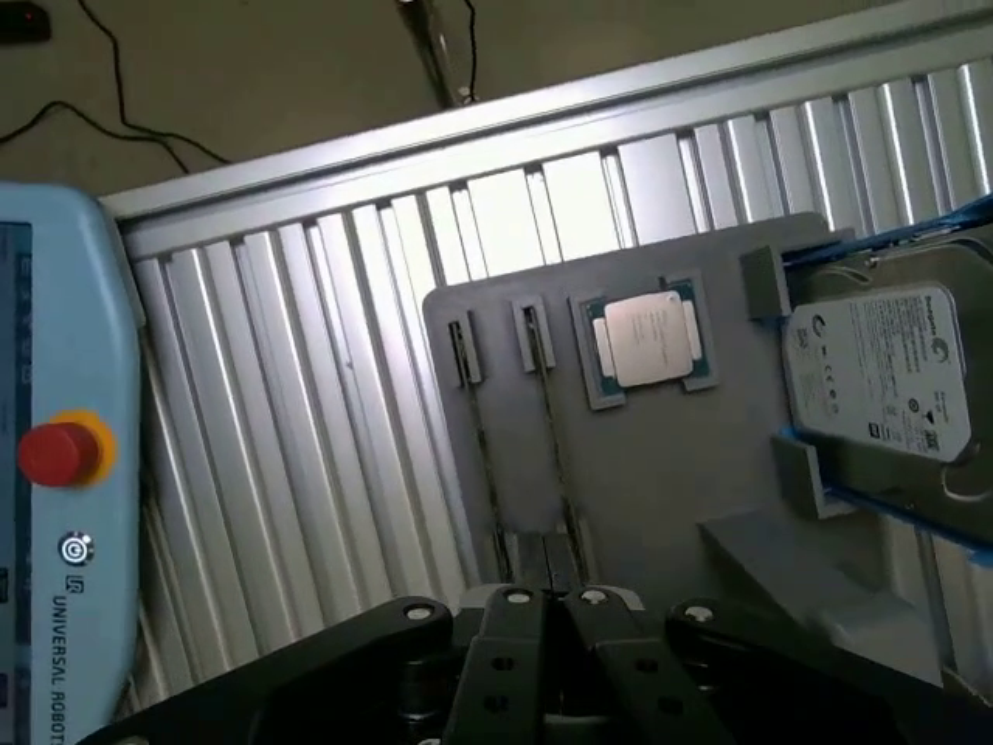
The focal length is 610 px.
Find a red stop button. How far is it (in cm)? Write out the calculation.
Pixel: (56, 453)
Edge pixels: (58, 422), (58, 486)
Size in the image = 486 - 422 = 64 px
Actual size: about 2.9 cm
Distance = focal length * actual size / size in the image = 610 * 2.9 / 64 = 27.6 cm
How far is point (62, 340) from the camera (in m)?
0.286
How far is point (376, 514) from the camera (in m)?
0.328
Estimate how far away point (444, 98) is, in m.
0.660
